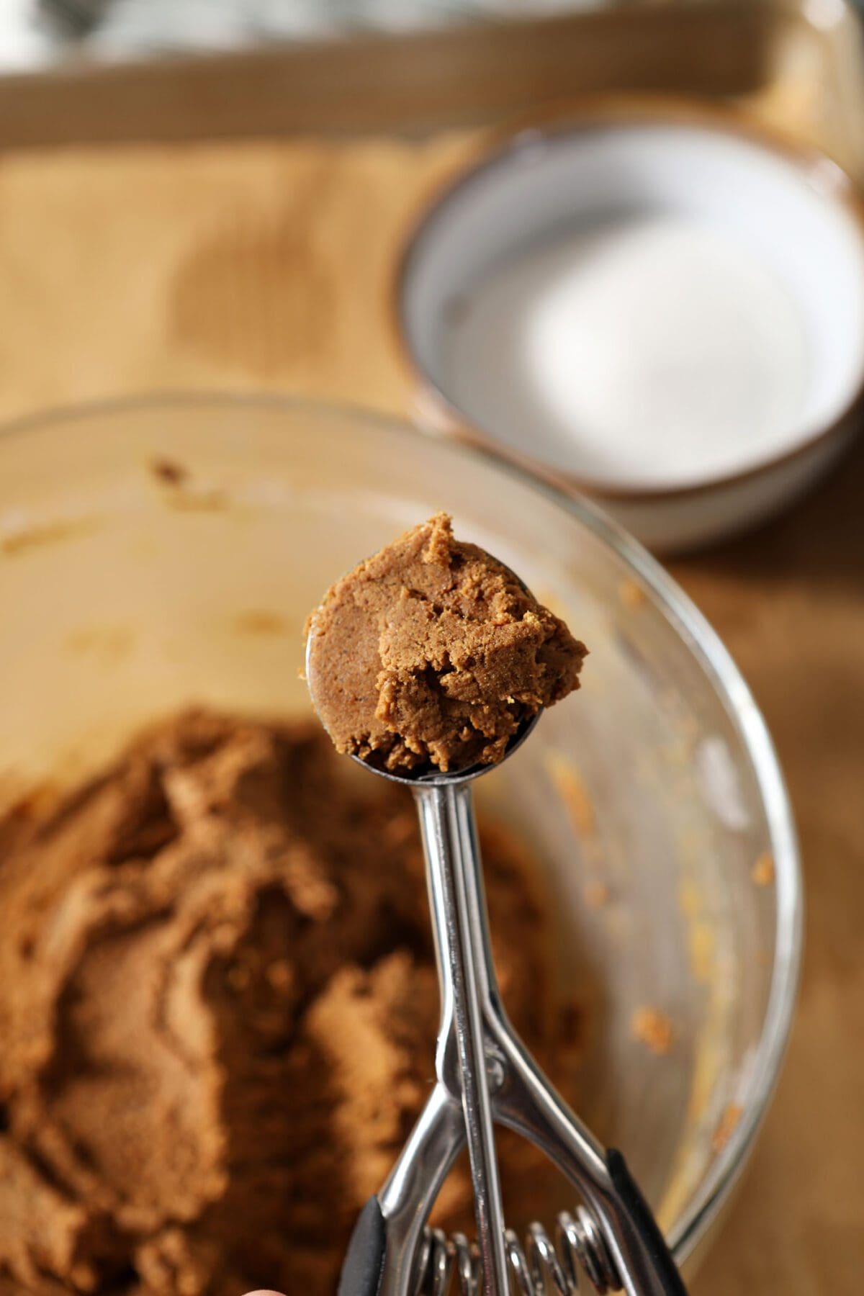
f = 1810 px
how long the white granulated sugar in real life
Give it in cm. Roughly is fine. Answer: 9 cm
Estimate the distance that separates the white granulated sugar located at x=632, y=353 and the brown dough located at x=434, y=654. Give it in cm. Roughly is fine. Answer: 19 cm
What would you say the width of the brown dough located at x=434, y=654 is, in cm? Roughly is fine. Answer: 4 cm
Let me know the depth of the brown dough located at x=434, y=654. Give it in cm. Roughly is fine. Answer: 29 cm
